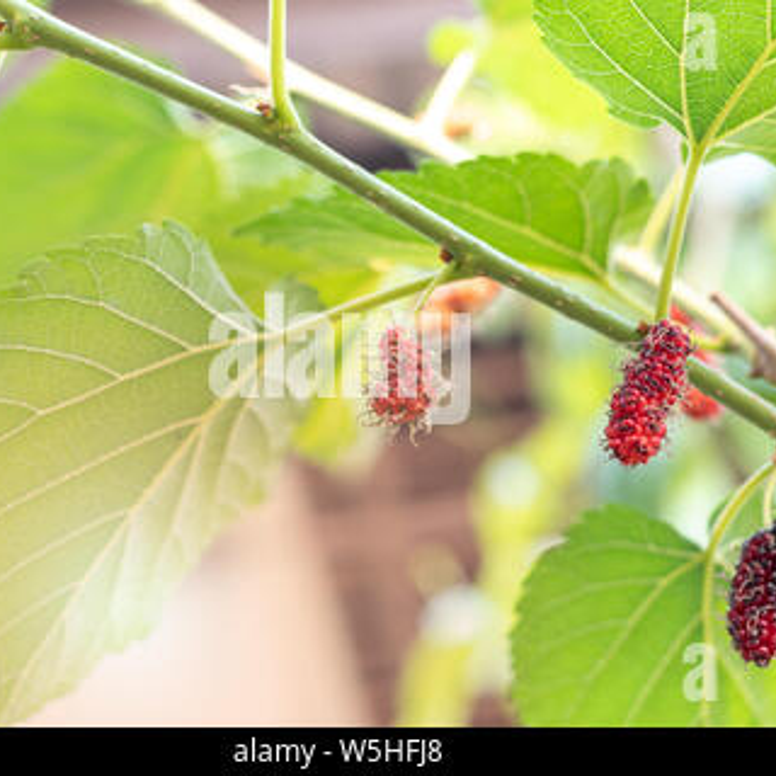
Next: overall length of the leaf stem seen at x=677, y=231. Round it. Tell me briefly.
Probably 3 centimetres.
